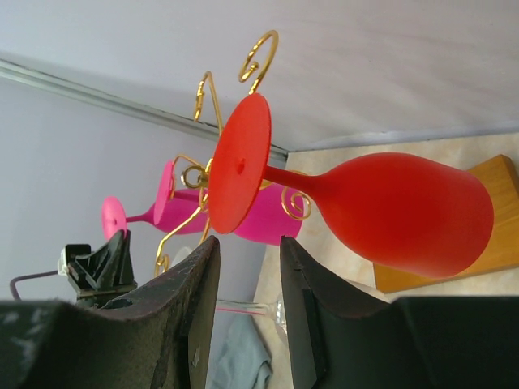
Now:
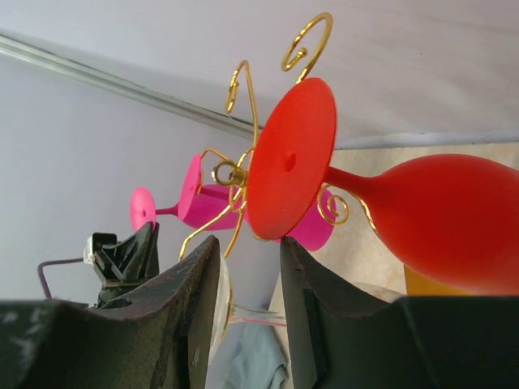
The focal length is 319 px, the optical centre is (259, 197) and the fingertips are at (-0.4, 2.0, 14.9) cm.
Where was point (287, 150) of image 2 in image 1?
[238, 155]
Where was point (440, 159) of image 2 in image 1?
[375, 157]
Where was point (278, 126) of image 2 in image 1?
[231, 135]
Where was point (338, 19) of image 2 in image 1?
[293, 32]
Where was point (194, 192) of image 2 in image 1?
[167, 197]
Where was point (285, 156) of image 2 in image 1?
[237, 160]
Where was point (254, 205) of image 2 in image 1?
[213, 206]
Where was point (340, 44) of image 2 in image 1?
[299, 54]
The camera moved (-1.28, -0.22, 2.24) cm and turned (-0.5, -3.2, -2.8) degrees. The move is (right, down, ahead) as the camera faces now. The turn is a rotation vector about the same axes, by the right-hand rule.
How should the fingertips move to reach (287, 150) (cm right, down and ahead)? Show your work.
In image 1: (238, 155)
Lens distortion: small
Corrected for the turn = (238, 155) rotated by (0.5, 3.2, 2.8) degrees = (258, 152)
Disparity in x = 258 - 287 = -29 px
Pixels from centre = 258 - 259 = -1 px
Depth = (focal length * move right - pixels from centre * move ahead) / disparity = (319 * (-1.28) - (-1) * 2.24) / (-29) = (-408.32 - (-2.24)) / (-29) = -406.08 / (-29) = 14.0 cm
Right of the camera = (x - centre x) * depth / focal length = (287 - 259) * 14.0 / 319 = 1.2 cm
Down from the camera = (y - centre y) * depth / focal length = (150 - 197) * 14.0 / 319 = -2.1 cm
From the fingertips = (right, down, depth) - fingertips = (1.2, -2.1, 14.0) - (-0.4, 2.0, 14.9) = (1.6, -4.1, -0.9) cm
Would the fingertips close on that exact spot? no
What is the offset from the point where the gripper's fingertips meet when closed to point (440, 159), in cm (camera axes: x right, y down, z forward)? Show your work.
In image 1: (375, 157)
Lens distortion: small
Corrected for the turn = (375, 157) rotated by (0.5, 3.2, 2.8) degrees = (398, 160)
Disparity in x = 398 - 440 = -42 px
Pixels from centre = 398 - 259 = 139 px
Depth = (focal length * move right - pixels from centre * move ahead) / disparity = (319 * (-1.28) - 139 * 2.24) / (-42) = (-408.32 - 311.36) / (-42) = -719.68 / (-42) = 17.1 cm
Right of the camera = (x - centre x) * depth / focal length = (440 - 259) * 17.1 / 319 = 9.7 cm
Down from the camera = (y - centre y) * depth / focal length = (159 - 197) * 17.1 / 319 = -2.0 cm
From the fingertips = (right, down, depth) - fingertips = (9.7, -2.0, 17.1) - (-0.4, 2.0, 14.9) = (10.1, -4.0, 2.2) cm
Would the fingertips close on that exact spot? no
